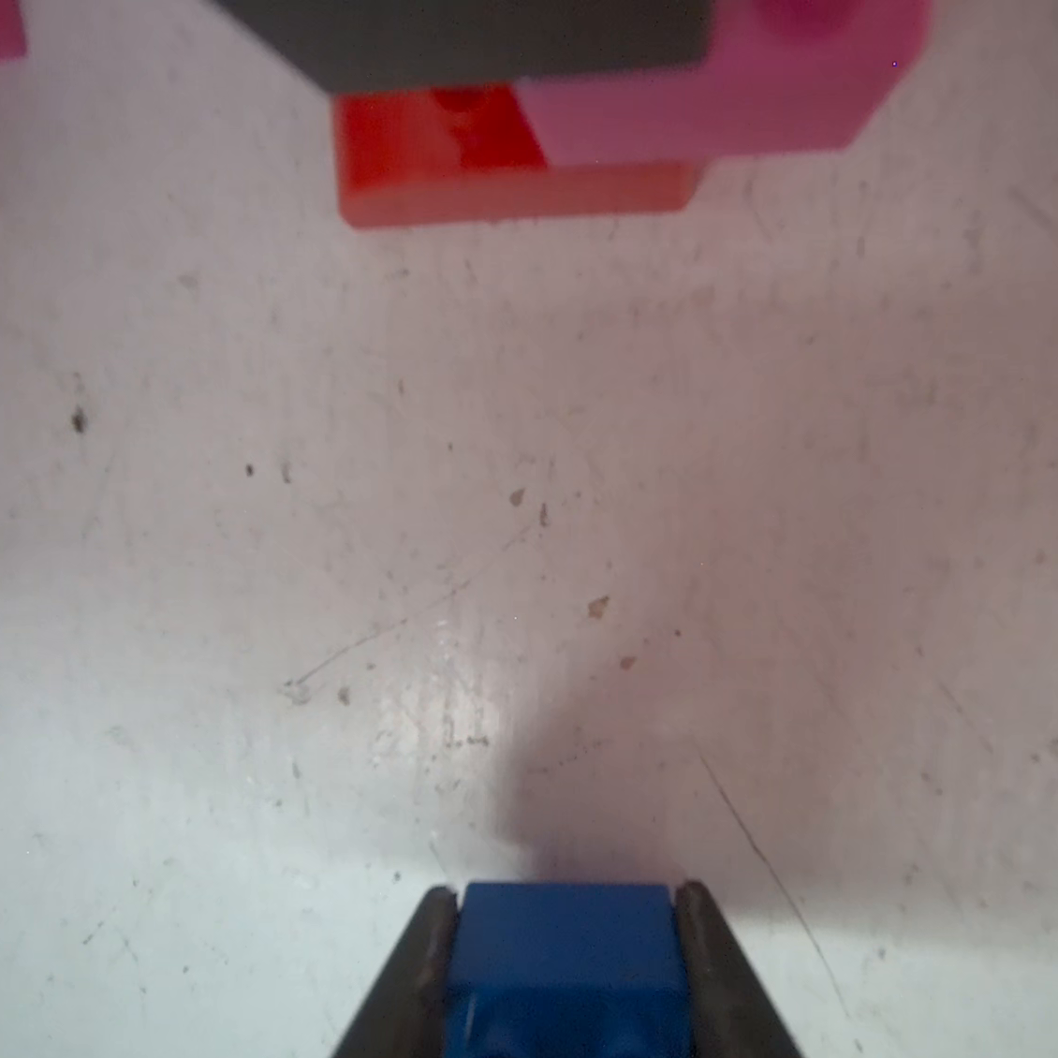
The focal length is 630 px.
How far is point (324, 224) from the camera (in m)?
0.09
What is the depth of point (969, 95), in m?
0.08
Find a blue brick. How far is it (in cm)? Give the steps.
Position in the image: (568, 996)
Edges: (448, 1003), (687, 1003)
Size in pixels = 687 − 448 = 239 px
Actual size ≈ 2.9 cm
Distance from the camera = focal length × actual size ÷ size in pixels = 630 × 2.9 ÷ 239 = 7.6 cm
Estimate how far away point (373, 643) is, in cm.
10.9
